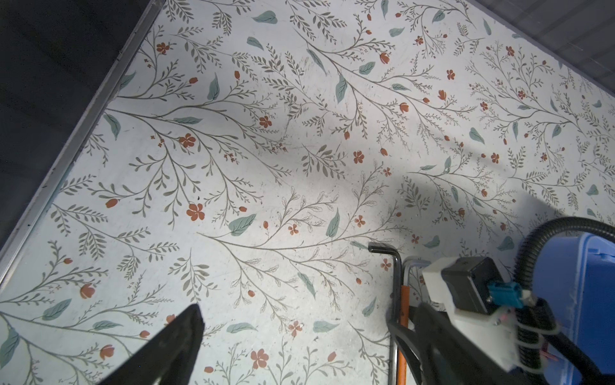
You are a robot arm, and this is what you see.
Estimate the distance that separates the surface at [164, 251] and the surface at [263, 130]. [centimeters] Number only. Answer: 16.5
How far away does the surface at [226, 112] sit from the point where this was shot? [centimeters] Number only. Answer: 25.9
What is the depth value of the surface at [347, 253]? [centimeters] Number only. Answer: 27.0
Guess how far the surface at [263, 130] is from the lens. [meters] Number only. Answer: 0.266
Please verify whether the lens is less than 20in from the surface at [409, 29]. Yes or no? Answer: yes
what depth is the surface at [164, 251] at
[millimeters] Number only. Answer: 227
